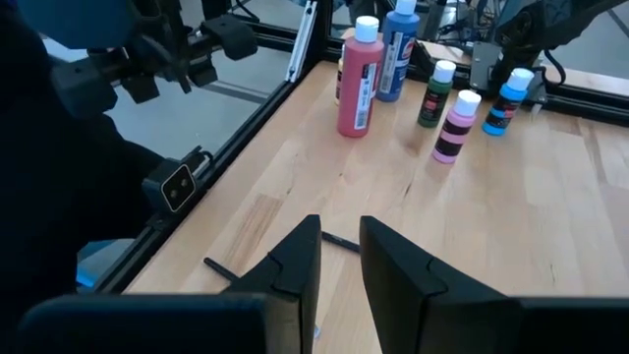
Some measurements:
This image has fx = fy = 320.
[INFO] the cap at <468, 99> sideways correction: 177 millimeters right
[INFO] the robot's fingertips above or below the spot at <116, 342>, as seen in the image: above
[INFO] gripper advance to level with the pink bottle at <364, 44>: 326 millimeters
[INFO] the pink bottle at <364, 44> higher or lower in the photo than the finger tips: higher
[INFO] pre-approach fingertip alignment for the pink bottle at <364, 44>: 51 millimeters right, then 67 millimeters up
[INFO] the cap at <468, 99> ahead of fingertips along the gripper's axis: 297 millimeters
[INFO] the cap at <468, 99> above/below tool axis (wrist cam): 5 millimeters up
